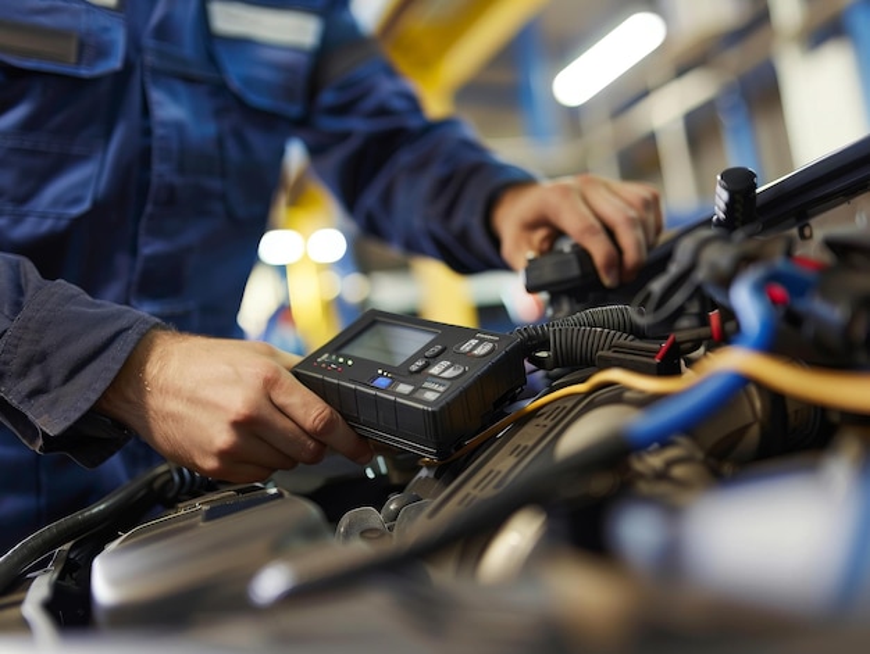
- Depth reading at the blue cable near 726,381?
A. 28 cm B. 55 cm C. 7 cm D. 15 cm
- B. 55 cm
